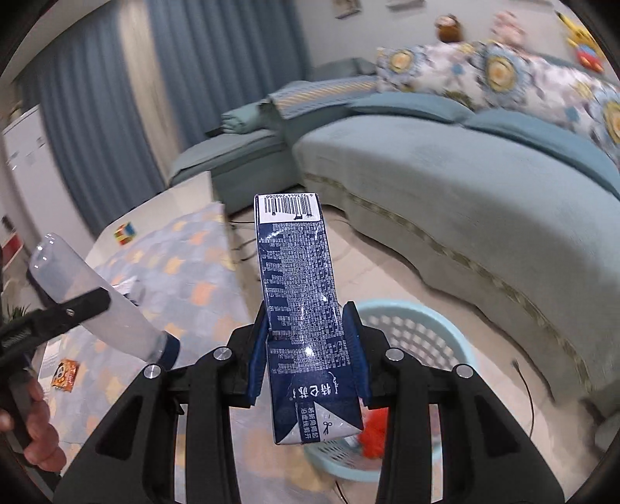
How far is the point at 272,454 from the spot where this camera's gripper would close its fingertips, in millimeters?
168

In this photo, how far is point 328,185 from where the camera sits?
1088mm

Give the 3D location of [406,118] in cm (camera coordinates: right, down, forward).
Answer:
(41.5, -57.4, 84.9)

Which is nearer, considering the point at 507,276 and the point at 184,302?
the point at 184,302

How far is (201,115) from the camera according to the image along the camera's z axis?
1.829m

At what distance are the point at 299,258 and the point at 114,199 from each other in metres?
2.557

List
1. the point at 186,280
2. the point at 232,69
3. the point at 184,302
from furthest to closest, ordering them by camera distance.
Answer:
the point at 232,69
the point at 186,280
the point at 184,302

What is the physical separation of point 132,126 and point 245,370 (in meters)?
2.475

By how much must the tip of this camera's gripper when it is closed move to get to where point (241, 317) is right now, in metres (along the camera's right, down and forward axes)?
(-0.097, 0.056, 0.187)

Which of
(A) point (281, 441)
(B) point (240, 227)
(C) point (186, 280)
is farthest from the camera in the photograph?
(B) point (240, 227)

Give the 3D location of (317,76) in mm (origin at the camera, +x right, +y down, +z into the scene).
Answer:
(75, -1649, 1808)

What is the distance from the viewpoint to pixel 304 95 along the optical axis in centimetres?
105.6

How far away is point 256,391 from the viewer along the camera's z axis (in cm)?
6.7

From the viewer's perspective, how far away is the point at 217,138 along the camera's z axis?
62.75 inches

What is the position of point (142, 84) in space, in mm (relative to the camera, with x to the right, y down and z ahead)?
(-1546, -1538, 1364)

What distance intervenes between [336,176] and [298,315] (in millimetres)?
941

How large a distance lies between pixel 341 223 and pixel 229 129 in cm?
117.1

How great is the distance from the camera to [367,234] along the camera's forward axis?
948 mm

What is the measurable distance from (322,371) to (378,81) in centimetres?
151.8

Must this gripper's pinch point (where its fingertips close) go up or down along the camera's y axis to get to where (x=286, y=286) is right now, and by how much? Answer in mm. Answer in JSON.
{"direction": "up", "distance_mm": 20}

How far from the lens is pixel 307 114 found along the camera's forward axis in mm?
1092

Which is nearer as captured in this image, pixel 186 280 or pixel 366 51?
pixel 186 280

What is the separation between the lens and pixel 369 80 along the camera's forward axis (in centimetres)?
117.2

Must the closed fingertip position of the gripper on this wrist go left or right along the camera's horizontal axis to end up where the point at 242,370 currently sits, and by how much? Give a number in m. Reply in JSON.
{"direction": "left", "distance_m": 0.023}

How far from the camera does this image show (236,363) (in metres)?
0.073

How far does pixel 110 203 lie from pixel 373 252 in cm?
241.6

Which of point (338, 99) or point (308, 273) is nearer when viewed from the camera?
point (308, 273)
